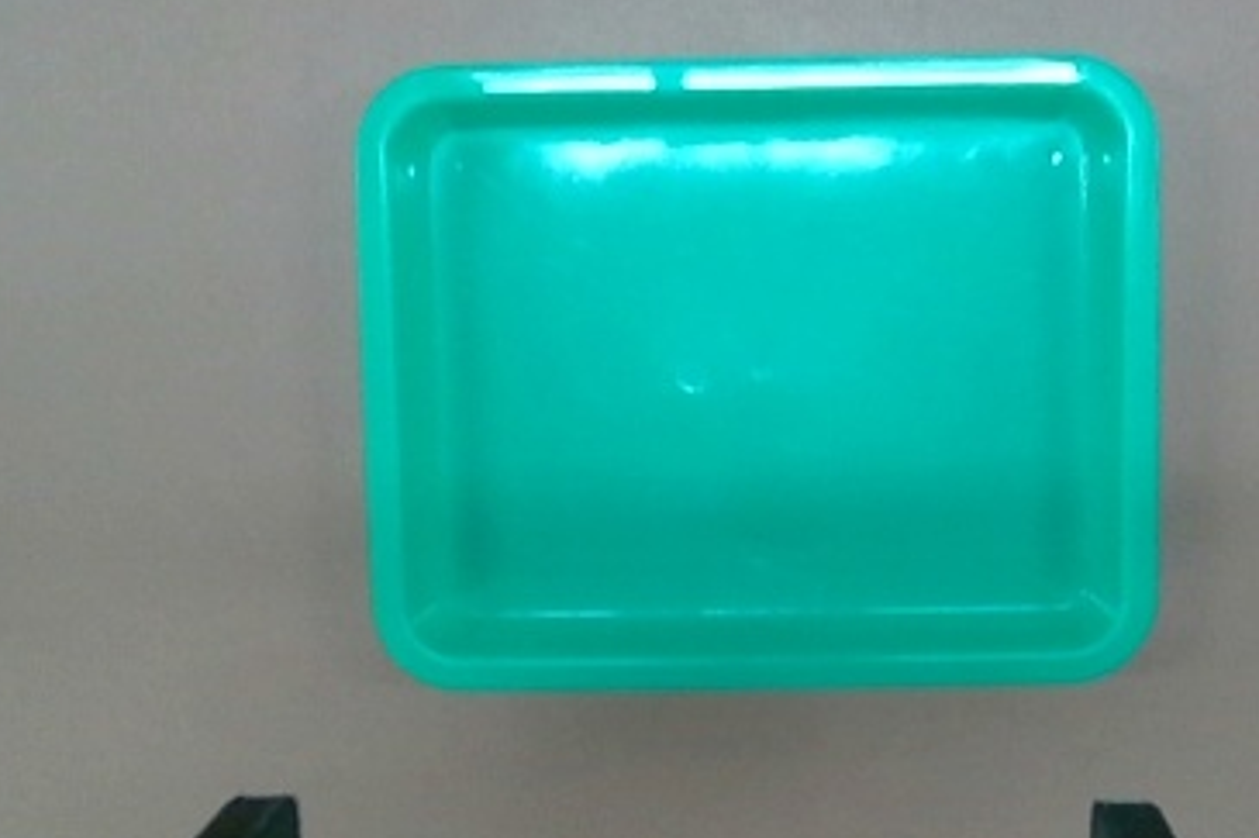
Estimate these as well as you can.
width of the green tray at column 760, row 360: 0.329 m
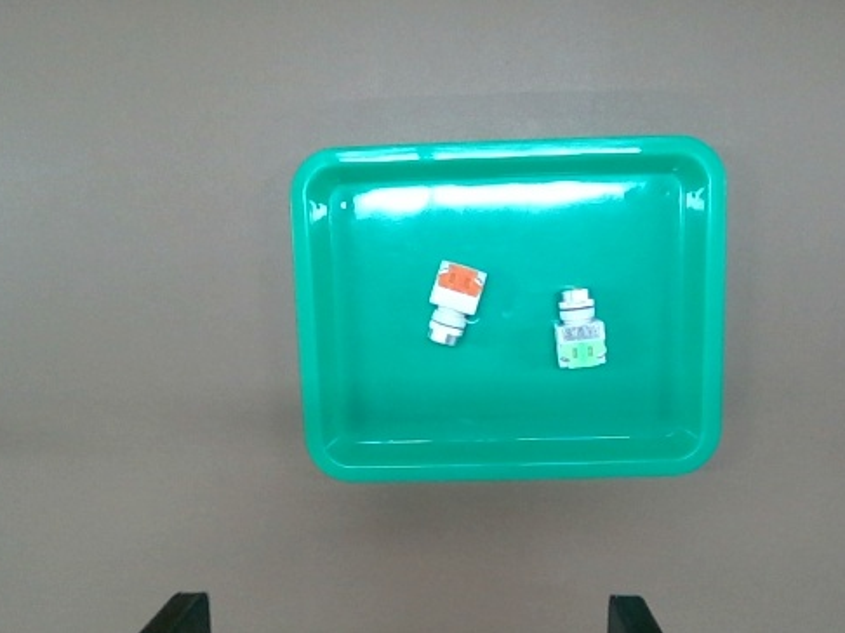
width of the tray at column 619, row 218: 0.330 m
